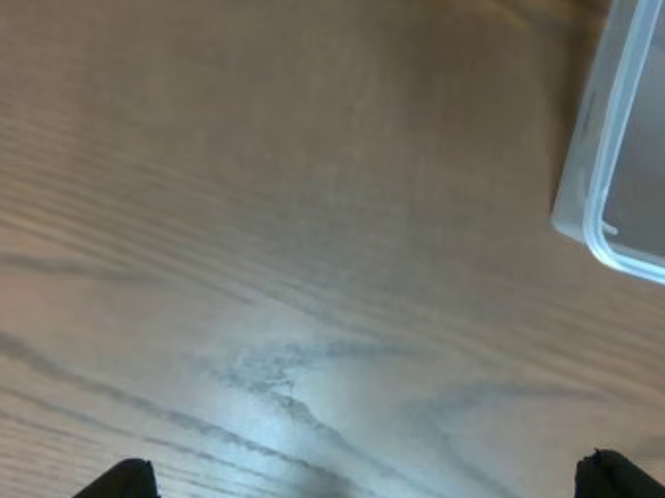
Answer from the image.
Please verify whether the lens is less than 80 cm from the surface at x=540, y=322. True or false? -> True.
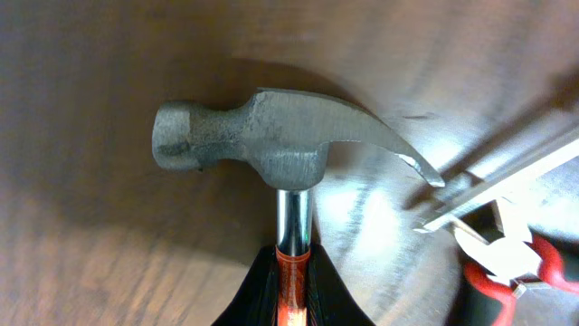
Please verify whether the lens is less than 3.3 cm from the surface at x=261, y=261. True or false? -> False.
